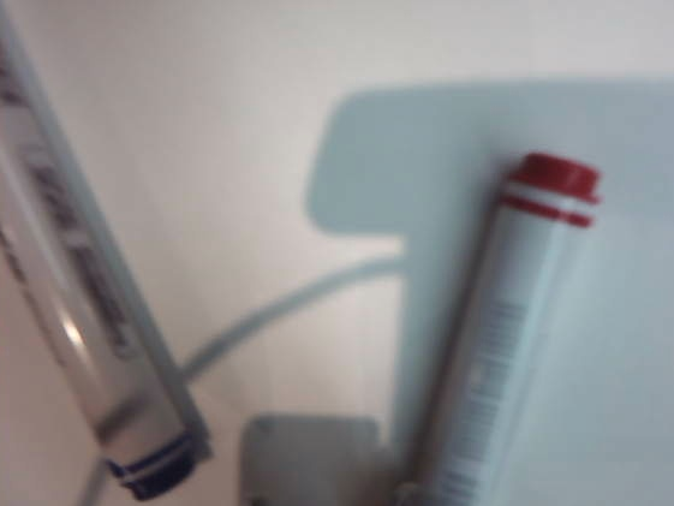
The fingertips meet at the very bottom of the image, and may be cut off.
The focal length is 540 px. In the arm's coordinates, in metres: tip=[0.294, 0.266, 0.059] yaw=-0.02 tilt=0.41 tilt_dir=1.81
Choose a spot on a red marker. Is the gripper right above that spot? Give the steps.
Red marker: at (507, 338)
Going straight down, the gripper lands at: (352, 446)
Offset right in the picture ≈ 0.030 m
Offset up in the picture ≈ 0.028 m
Picture right, in the arm's axes = (cos(yaw), sin(yaw)) = (cos(-0.02), sin(-0.02)) = (1.000, -0.020)
Picture up, in the arm's axes = (-sin(yaw), cos(yaw)) = (0.020, 1.000)
Move = offset right · picture right + offset up · picture up = 0.030 · (1.000, -0.020) + 0.028 · (0.020, 1.000) = (0.031, 0.027) m
Target = tip + move = (0.294, 0.266) + (0.031, 0.027) = (0.325, 0.293) m
Distance to move = √(0.031² + 0.027²) = 0.041 m
Lined up (within 0.02 m)? 0.041 ≥ 0.02, so no
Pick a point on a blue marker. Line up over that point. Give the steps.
Blue marker: at (75, 277)
Going straight down, the gripper lands at: (352, 446)
Offset right in the picture ≈ -0.052 m
Offset up in the picture ≈ 0.037 m
Picture right, in the arm's axes = (cos(yaw), sin(yaw)) = (cos(-0.02), sin(-0.02)) = (1.000, -0.020)
Picture up, in the arm's axes = (-sin(yaw), cos(yaw)) = (0.020, 1.000)
Move = offset right · picture right + offset up · picture up = -0.052 · (1.000, -0.020) + 0.037 · (0.020, 1.000) = (-0.051, 0.038) m
Target = tip + move = (0.294, 0.266) + (-0.051, 0.038) = (0.243, 0.304) m
Distance to move = √((-0.051)² + 0.038²) = 0.064 m
Lined up already (within 0.02 m)? 0.064 ≥ 0.02, so no
